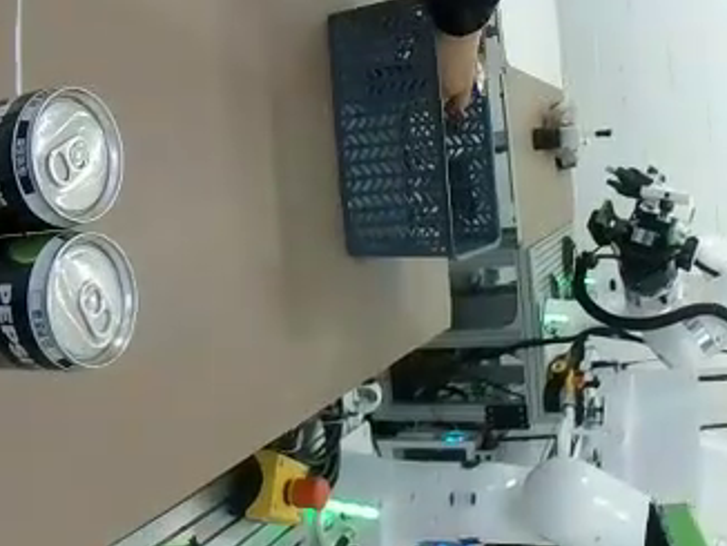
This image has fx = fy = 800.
1. For the log: distance between the spot at 349,386 and the spot at 400,179 in cm? Don't use digits.
twenty-four centimetres
2. Say the depth of the spot at 288,134. Measure in cm. Don't use digits.
seventy-nine centimetres
3. Depth of the spot at 554,411 from the viewer in cm? Don't use digits.
two hundred eighty-eight centimetres
